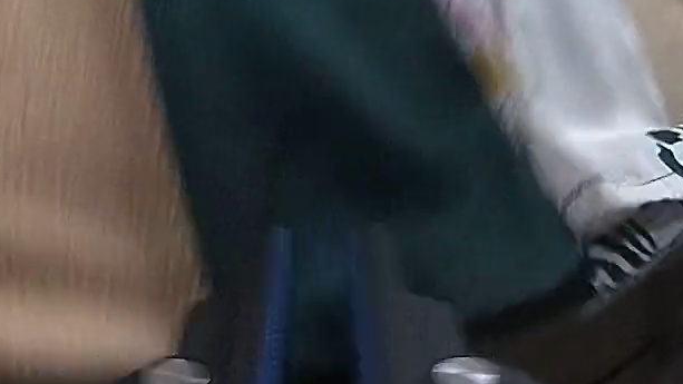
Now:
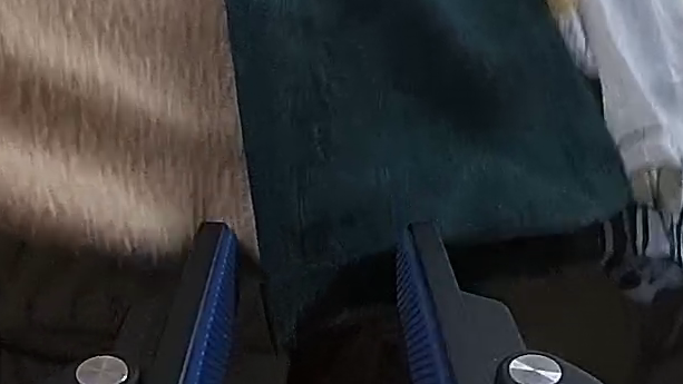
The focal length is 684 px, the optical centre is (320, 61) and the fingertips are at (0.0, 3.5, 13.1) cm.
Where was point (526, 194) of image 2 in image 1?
[471, 273]
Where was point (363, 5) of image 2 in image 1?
[298, 121]
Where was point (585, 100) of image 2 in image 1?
[523, 174]
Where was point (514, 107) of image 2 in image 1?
[453, 193]
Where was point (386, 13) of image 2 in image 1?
[321, 125]
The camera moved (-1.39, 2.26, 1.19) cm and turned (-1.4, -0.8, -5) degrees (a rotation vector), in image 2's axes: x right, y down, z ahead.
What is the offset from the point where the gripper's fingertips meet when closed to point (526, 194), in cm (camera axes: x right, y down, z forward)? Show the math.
Same point in image 1: (471, 273)
Lens distortion: too large to triangulate
Depth by eye ≈ 16.0 cm
Right of the camera ≈ 5.1 cm
Down from the camera ≈ 3.3 cm
Offset = (right, down, depth) - fingertips = (5.1, 3.3, 16.0) - (0.0, 3.5, 13.1) = (5.1, -0.2, 2.9) cm
Would the fingertips close on that exact spot? no
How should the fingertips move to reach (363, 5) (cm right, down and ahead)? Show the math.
Same point in image 1: (298, 121)
Lens distortion: small
With the camera's turn undone = (298, 121) rotated by (1.4, 0.8, 5) degrees = (303, 102)
Disparity in y = 102 - 5 = 97 px
Pixels from centre = 102 - 61 = 41 px
Depth = (focal length × move down - pixels from centre × move ahead) / disparity = (684 × 2.26 - 41 × 1.19) / 97 = (1545.84 - 48.79) / 97 = 1497.05 / 97 = 15.4 cm
Right of the camera = (x - centre x) × depth / focal length = (363 - 320) × 15.4 / 684 = 1.0 cm
Down from the camera = (y - centre y) × depth / focal length = (5 - 61) × 15.4 / 684 = -1.3 cm
Offset = (right, down, depth) - fingertips = (1.0, -1.3, 15.4) - (0.0, 3.5, 13.1) = (1.0, -4.8, 2.3) cm
Would the fingertips close on that exact spot? no
